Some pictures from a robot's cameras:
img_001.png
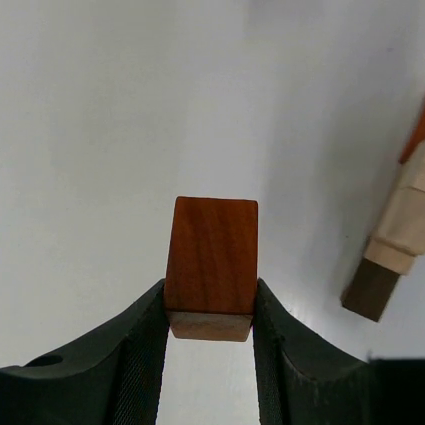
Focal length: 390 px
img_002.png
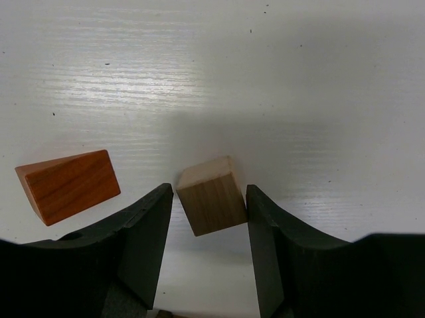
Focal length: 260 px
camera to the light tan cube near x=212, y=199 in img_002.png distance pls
13.3 centimetres
